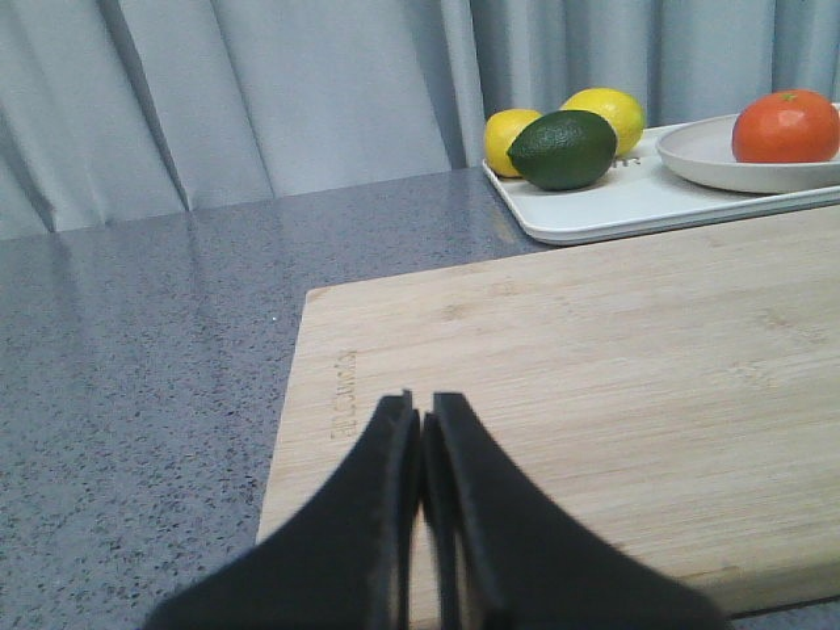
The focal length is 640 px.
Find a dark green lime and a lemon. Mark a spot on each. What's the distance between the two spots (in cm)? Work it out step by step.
Dark green lime: at (565, 151), depth ≈ 51.2 cm
Lemon: at (610, 104), depth ≈ 58.7 cm
Gap in the image plane ≈ 8.2 cm
Depth gap = 58.7 - 51.2 = 7.5 cm
Distance = √(gap in the image plane² + depth gap²) = √(8.2² + 7.5²) = 11.1 cm
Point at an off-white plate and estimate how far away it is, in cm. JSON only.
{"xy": [684, 143], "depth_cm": 57.6}
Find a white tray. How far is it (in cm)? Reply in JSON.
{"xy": [639, 197], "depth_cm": 50.2}
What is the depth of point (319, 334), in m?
0.323
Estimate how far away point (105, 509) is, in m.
0.247
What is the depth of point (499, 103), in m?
0.688
